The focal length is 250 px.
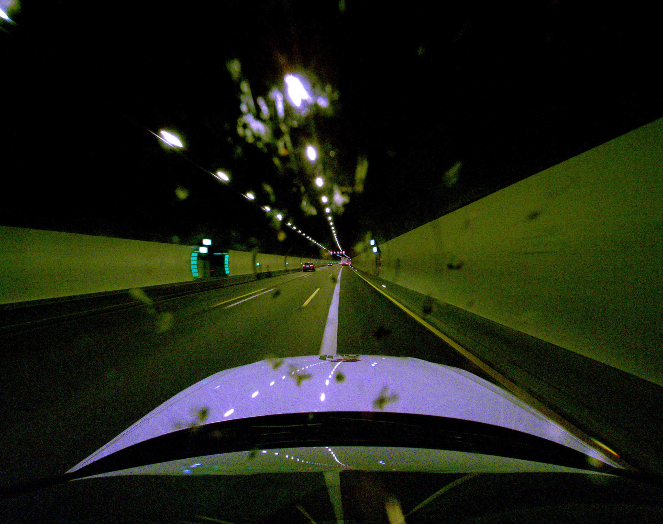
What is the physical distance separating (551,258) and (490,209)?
2.04m

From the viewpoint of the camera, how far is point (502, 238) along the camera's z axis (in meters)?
5.82

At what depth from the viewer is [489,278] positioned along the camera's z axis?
6246 mm

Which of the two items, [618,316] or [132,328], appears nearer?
[618,316]

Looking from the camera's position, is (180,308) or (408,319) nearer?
(408,319)

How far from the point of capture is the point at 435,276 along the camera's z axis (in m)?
9.74

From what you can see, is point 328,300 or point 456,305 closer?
point 456,305

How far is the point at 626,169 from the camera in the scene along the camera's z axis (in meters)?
3.21

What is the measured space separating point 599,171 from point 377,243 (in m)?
20.7

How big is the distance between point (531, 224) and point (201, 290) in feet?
42.5

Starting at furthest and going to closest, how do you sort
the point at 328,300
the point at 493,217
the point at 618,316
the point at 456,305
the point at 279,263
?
1. the point at 279,263
2. the point at 328,300
3. the point at 456,305
4. the point at 493,217
5. the point at 618,316

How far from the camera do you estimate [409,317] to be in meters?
6.92

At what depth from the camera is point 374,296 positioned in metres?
11.1

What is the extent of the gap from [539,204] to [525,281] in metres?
1.51

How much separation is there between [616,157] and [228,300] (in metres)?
9.96

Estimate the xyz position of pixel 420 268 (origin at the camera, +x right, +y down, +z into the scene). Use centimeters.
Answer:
(398, 38, 1169)

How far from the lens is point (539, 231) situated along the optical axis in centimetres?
473

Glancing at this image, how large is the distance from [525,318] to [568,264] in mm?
1274

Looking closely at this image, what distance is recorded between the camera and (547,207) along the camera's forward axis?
4485 mm

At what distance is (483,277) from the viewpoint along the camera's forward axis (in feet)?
21.3

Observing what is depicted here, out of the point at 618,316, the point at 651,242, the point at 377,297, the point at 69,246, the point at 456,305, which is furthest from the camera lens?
the point at 69,246

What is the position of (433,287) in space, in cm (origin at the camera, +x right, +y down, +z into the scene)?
(379, 104, 965)

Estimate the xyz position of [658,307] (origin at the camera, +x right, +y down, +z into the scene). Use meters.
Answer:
(3.74, 0.54, 2.88)
